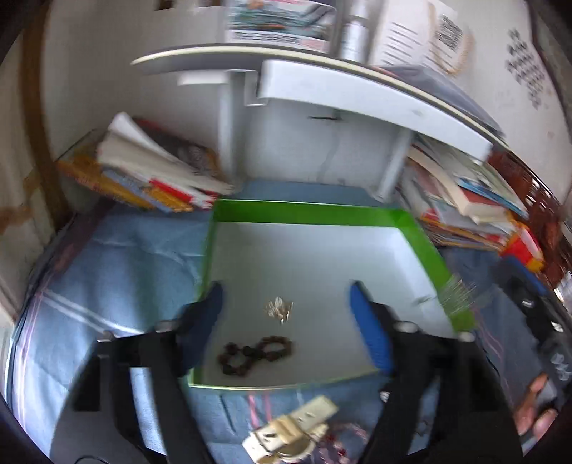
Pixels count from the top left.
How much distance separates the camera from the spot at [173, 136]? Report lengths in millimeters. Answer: Roughly 375 millimeters.
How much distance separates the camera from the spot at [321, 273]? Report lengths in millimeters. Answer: Roughly 276 millimeters.
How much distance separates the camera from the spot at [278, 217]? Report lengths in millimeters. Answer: Roughly 278 millimeters.
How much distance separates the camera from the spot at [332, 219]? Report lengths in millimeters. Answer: Roughly 289 millimeters.
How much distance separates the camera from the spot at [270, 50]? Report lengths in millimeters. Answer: Roughly 110 millimeters.
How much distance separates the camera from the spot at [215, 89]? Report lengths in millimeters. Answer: Roughly 334 millimeters.
